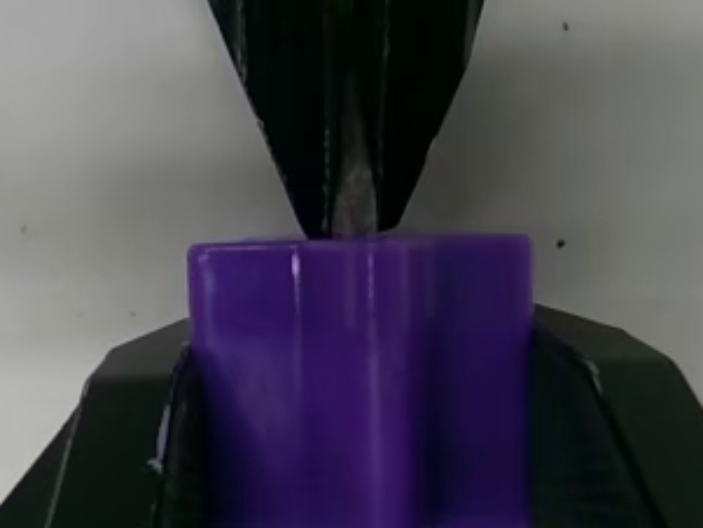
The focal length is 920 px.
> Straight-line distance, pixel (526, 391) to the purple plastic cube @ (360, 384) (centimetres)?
Approximately 1.6 cm.
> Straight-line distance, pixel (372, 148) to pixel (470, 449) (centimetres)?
Approximately 2.9 cm.
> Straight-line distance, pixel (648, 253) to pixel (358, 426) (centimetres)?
Approximately 4.4 cm.
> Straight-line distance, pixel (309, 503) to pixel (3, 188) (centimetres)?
Approximately 4.9 cm.
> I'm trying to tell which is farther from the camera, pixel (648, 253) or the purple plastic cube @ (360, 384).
Pixel (648, 253).
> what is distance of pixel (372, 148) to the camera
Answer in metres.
Approximately 0.084 m.
